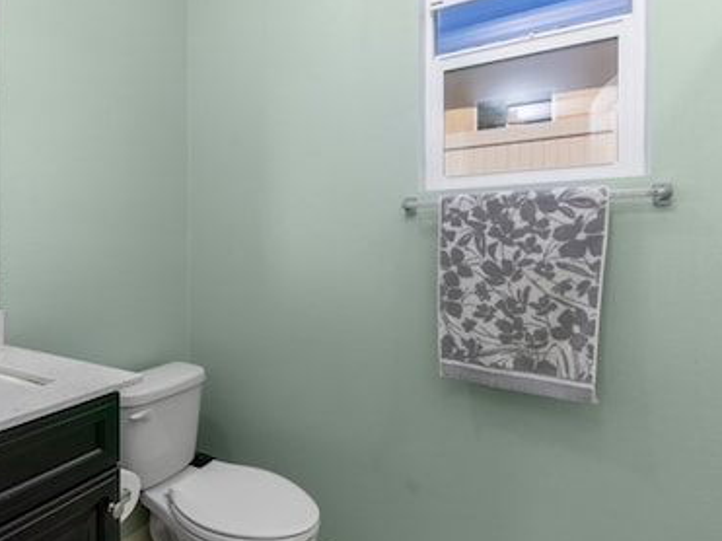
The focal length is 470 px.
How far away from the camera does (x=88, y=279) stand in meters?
1.41

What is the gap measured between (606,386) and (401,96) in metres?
0.99

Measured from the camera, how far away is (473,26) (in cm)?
146

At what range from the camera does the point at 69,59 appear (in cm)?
131

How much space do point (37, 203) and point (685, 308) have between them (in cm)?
176

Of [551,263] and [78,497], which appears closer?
[78,497]

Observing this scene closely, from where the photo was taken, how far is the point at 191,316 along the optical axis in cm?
186

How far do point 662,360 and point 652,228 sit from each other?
0.33 m

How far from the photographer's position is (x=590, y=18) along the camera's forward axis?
1.36 meters

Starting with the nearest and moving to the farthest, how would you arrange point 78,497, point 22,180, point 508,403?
point 78,497 < point 22,180 < point 508,403

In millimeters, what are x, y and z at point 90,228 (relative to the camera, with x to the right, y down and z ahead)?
(-905, -139, 1412)

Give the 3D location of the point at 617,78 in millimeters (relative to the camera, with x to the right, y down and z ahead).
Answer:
(631, -498, 1364)

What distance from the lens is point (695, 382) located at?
136 centimetres

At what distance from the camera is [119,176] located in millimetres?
1507

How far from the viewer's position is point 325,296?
5.45 feet

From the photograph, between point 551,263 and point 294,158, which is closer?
point 551,263

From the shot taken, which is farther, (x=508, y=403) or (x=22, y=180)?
(x=508, y=403)

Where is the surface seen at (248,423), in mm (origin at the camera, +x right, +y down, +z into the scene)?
(-450, 587, 1789)

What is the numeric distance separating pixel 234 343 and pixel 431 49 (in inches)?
48.5

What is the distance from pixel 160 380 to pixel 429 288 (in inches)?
35.8

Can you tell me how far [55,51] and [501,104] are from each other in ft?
4.45

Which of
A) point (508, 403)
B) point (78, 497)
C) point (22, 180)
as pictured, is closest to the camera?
point (78, 497)

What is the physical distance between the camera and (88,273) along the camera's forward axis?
1.41 metres
